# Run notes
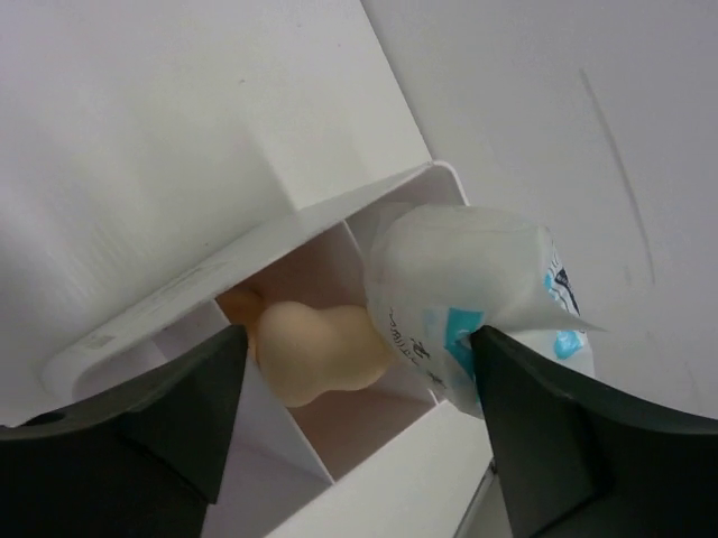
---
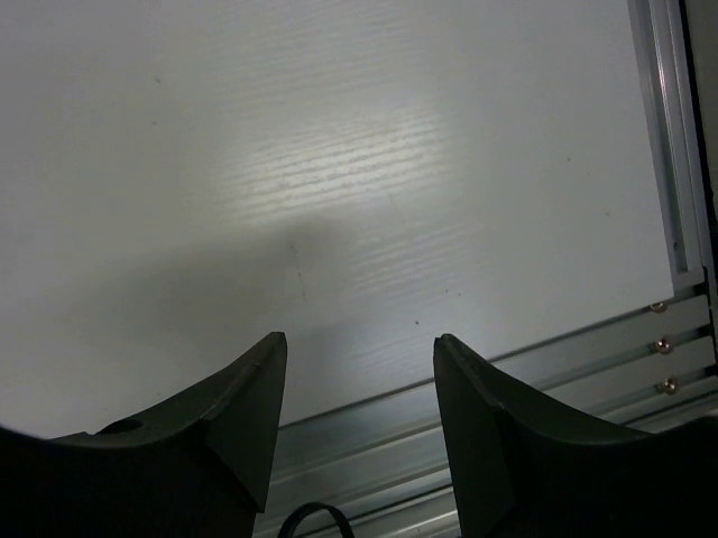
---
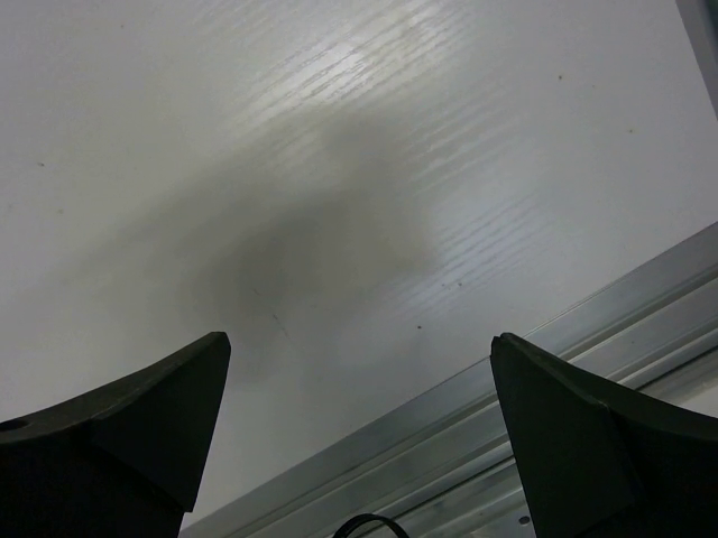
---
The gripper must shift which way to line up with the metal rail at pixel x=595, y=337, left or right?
Right.
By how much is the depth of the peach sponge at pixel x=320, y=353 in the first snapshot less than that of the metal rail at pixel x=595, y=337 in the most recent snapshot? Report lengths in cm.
6.8 cm.
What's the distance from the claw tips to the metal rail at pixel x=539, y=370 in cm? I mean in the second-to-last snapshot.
Around 16.4 cm.
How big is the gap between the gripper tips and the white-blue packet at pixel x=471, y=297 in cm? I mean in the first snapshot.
Around 4.1 cm.
